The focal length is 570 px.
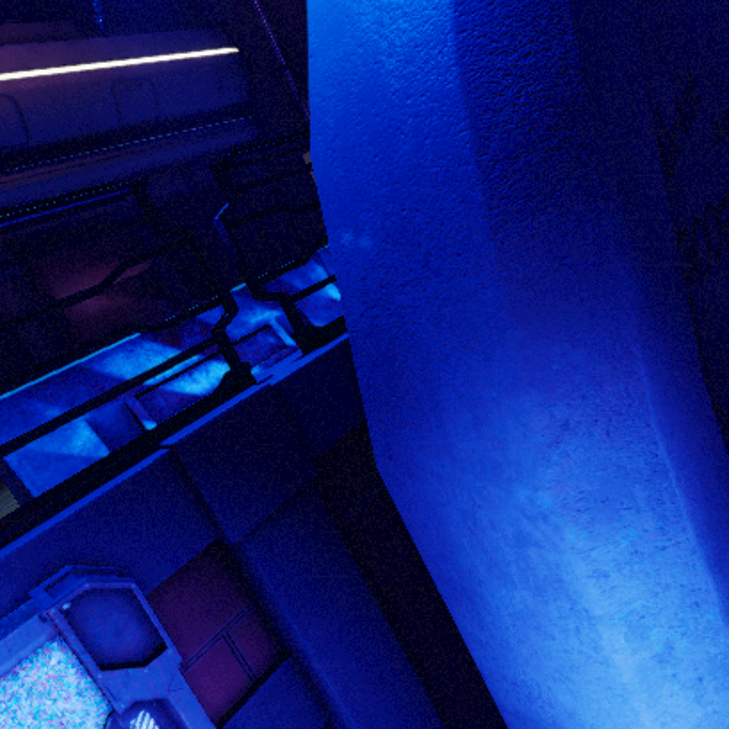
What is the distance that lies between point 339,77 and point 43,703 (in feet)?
8.81

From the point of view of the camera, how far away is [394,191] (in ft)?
7.48

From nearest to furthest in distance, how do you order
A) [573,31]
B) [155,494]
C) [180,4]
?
1. [573,31]
2. [155,494]
3. [180,4]

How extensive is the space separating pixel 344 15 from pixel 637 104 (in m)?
1.31

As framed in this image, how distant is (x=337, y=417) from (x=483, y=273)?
5.52 feet

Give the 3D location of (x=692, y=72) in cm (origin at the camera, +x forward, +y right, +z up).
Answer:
(357, 222, 198)

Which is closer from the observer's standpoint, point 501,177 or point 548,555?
point 501,177

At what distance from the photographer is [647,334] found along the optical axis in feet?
6.43

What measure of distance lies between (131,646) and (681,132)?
3.95 m

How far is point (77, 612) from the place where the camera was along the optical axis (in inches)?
88.4

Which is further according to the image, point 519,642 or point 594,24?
point 519,642

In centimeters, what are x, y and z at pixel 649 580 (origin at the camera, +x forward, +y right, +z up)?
(208, 110, -82)

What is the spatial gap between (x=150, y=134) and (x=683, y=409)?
29.0 feet

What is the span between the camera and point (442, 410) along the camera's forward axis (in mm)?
2295

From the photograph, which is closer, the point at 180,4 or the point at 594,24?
the point at 594,24

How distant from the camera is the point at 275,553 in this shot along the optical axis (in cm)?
311

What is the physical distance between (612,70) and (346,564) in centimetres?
283

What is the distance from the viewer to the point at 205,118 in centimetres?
942

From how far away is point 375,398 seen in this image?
8.56ft

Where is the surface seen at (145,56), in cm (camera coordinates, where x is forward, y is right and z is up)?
(847, -307, 442)

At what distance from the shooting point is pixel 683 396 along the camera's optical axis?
82.7 inches

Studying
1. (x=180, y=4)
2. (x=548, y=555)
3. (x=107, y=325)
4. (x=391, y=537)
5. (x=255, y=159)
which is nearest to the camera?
(x=548, y=555)

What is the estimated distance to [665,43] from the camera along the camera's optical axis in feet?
10.8
